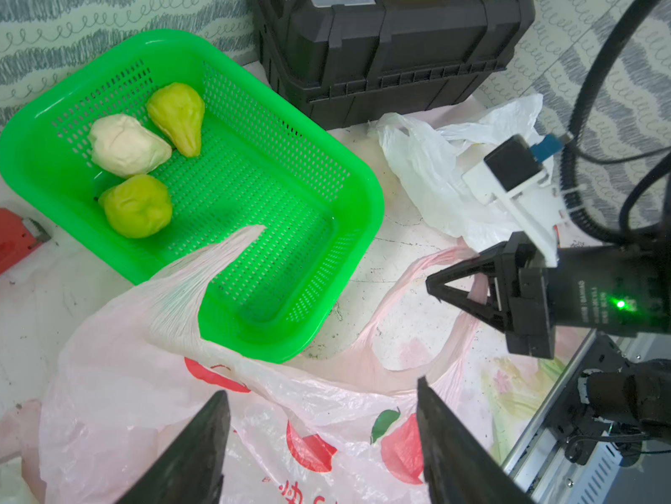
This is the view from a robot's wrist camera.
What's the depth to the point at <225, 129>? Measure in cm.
41.9cm
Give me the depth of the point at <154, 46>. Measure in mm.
337mm
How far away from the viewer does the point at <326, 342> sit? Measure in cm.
38.7cm
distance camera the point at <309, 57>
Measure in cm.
32.8cm
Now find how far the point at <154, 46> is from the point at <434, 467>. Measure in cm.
46.6cm
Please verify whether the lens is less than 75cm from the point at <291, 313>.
Yes
